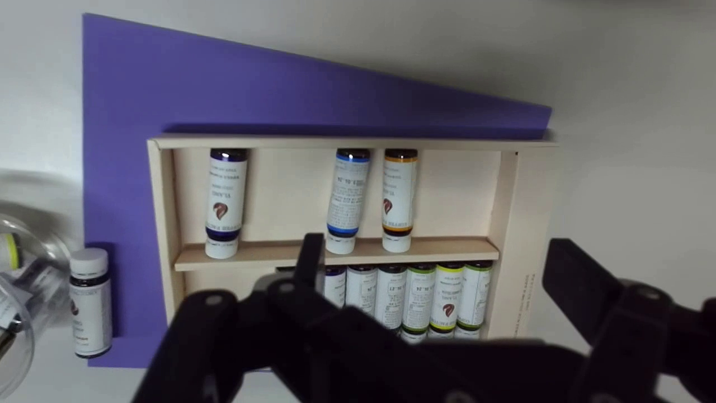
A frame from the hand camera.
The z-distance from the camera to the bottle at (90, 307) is 28.3 centimetres.
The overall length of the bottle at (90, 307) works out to 8.0 centimetres.
